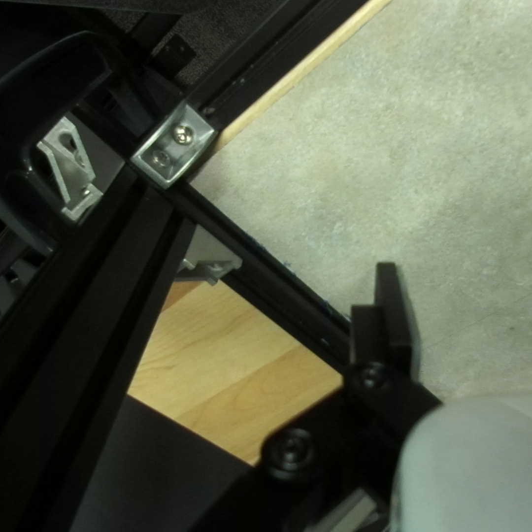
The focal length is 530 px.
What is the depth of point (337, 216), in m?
0.261
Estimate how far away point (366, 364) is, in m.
0.110
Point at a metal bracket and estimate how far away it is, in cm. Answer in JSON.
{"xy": [178, 143], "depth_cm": 23.0}
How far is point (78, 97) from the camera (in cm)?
29.6
